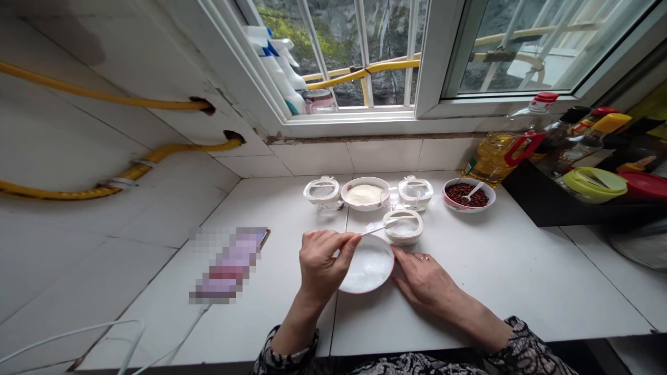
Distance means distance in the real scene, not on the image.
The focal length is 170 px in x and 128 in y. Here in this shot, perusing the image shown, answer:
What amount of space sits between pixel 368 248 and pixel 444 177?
346mm

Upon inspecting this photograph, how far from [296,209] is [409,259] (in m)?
0.35

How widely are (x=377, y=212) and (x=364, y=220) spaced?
41mm

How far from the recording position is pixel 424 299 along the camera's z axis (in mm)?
211

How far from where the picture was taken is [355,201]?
40.9 centimetres

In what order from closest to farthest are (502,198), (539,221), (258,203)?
1. (539,221)
2. (502,198)
3. (258,203)

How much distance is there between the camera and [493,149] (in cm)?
28.3

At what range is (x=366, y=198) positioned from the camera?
0.40 metres

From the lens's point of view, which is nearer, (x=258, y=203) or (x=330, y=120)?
(x=330, y=120)

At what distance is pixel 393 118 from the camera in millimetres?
387

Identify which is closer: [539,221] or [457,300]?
[457,300]

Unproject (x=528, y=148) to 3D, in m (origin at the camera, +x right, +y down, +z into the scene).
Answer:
(0.383, -0.106, 0.232)

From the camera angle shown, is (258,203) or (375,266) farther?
(258,203)

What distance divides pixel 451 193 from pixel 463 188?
35 mm

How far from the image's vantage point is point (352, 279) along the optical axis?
29.3 centimetres

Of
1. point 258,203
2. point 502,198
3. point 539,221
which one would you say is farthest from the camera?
point 258,203

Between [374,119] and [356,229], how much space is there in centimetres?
35.7

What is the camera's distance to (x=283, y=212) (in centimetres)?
51.5

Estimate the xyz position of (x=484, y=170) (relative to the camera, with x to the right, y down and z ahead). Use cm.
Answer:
(38.3, -6.1, 33.6)

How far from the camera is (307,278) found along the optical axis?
22.8cm

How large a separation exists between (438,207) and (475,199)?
0.09m

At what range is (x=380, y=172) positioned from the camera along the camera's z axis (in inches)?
20.05

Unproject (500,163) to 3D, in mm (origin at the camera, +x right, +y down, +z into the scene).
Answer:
(390, -78, 298)
